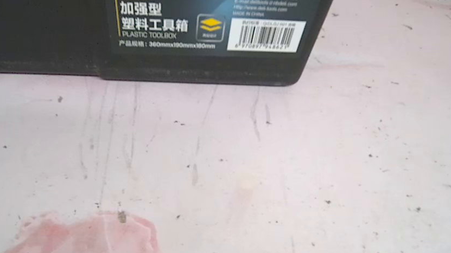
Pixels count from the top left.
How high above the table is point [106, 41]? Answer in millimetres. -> Its height is 31 millimetres.
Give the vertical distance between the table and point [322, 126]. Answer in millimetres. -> It's 0 millimetres up.
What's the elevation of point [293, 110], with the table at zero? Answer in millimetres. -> Its height is 0 millimetres.
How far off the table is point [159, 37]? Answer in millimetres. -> It's 36 millimetres up.
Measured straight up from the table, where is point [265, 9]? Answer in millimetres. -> It's 55 millimetres up.
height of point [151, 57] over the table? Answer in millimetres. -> It's 23 millimetres up.
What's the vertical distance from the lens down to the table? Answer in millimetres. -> It's 159 millimetres up.
